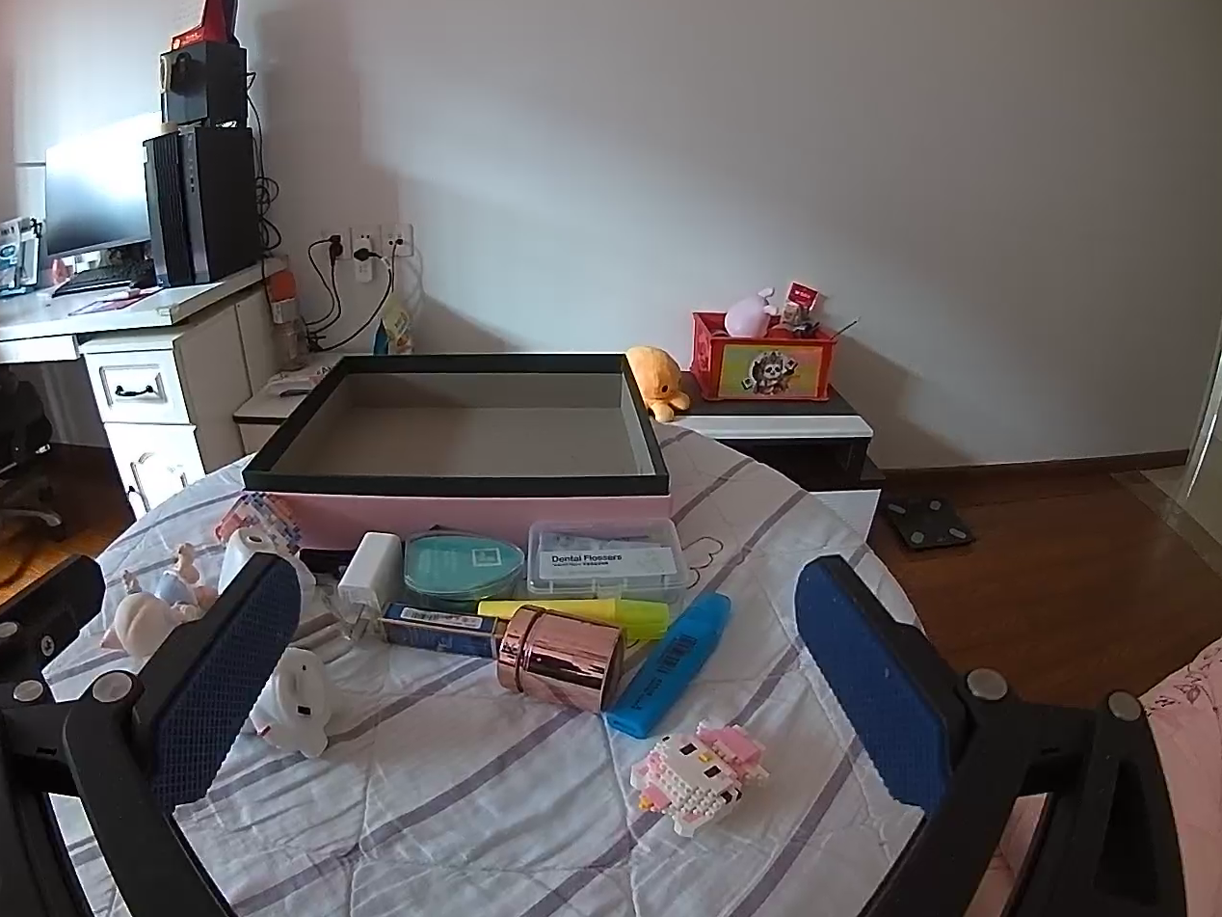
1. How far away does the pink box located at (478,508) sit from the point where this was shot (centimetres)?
around 35.9 cm
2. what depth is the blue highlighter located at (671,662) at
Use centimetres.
around 27.1 cm
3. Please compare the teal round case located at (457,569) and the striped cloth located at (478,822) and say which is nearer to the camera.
the striped cloth
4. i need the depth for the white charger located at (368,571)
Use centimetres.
around 30.9 cm
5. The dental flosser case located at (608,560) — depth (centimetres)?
around 32.3 cm
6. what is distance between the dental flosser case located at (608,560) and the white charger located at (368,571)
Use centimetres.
around 13.4 cm
